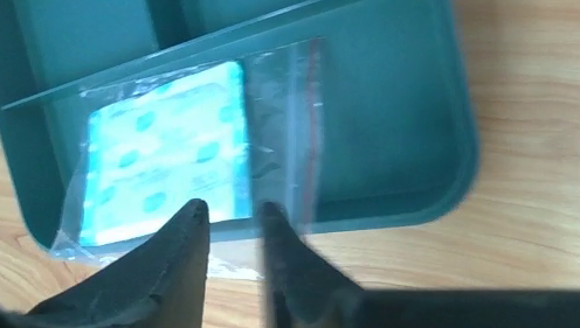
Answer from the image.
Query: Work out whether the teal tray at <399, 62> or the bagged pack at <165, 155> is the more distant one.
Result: the bagged pack
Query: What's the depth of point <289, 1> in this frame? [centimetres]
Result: about 19.3 centimetres
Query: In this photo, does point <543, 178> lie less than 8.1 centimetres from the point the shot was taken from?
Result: no
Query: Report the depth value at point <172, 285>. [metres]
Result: about 0.099 metres
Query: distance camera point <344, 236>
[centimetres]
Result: about 20.6 centimetres
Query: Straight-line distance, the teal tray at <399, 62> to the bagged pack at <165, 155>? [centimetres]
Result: about 10.3 centimetres
